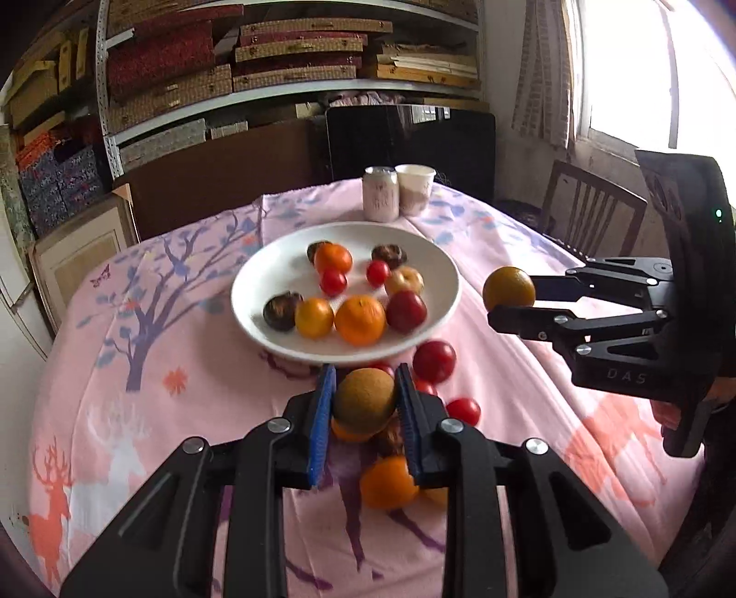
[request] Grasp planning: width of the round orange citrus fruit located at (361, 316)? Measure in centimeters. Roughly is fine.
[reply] About 4 centimeters, judging by the image.
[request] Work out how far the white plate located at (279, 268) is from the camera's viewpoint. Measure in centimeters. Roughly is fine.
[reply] About 35 centimeters.
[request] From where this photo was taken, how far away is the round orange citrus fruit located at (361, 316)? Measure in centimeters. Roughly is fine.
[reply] I'd estimate 24 centimeters.
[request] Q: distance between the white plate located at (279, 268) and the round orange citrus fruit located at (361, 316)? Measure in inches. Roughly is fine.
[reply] Around 7 inches, point to point.
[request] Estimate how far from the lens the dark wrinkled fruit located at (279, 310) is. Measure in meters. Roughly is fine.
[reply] Looks like 0.27 meters.
